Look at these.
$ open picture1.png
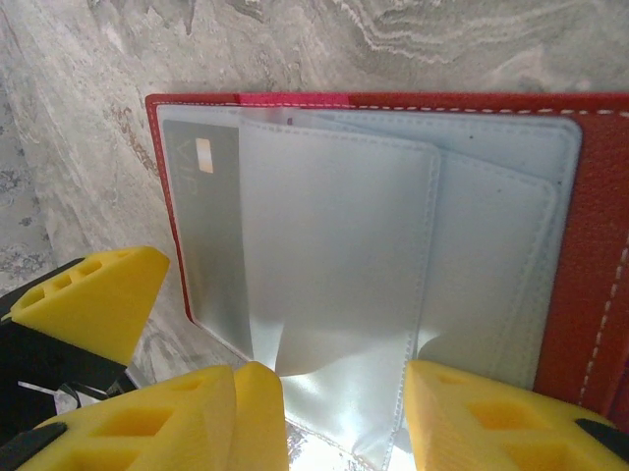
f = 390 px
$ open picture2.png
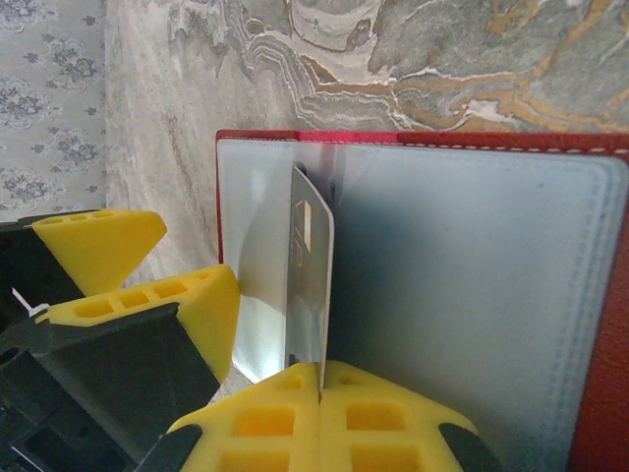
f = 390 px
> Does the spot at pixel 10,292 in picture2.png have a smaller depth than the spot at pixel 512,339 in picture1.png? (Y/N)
N
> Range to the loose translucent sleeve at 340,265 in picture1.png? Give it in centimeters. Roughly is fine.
~10 centimeters
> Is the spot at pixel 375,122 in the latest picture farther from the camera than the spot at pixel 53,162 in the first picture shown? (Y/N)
N
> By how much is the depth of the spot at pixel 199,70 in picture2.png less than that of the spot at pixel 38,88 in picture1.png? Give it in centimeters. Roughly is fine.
9 centimeters
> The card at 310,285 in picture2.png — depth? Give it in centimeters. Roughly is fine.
~11 centimeters
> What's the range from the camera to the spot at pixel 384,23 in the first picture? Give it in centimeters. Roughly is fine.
~8 centimeters
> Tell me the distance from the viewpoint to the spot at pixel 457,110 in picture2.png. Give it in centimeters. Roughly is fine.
~8 centimeters
